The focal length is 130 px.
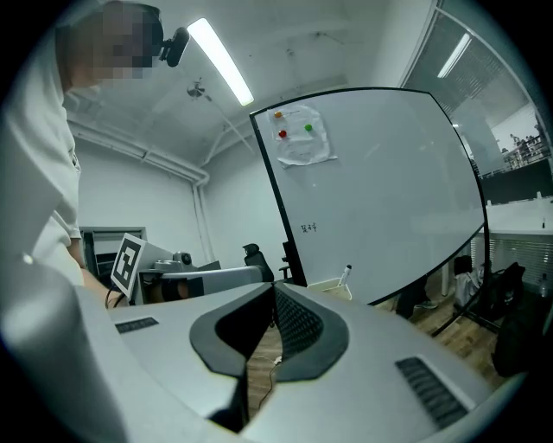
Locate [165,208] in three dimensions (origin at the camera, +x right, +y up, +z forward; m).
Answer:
(-1.882, 0.203, 1.810)

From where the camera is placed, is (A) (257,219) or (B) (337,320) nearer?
(B) (337,320)

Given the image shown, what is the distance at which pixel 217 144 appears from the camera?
8.284 feet

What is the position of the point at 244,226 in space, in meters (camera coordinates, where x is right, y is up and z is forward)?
(-0.619, -0.121, 2.499)

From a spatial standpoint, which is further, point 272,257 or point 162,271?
point 272,257

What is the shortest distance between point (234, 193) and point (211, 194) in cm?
59.8

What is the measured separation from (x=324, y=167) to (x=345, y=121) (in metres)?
0.237

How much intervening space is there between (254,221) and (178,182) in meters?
1.754

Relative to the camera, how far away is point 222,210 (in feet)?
8.568

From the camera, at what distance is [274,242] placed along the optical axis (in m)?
2.382

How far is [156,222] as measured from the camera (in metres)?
1.599

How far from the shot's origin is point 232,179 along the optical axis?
2614mm

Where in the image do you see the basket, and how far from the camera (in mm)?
(330,285), 392 mm

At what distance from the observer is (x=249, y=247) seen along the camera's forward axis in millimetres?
1911

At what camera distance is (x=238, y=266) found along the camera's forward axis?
2479 millimetres

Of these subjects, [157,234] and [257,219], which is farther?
[257,219]

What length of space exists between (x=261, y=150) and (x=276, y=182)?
15.5cm

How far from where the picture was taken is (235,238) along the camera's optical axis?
2.520m
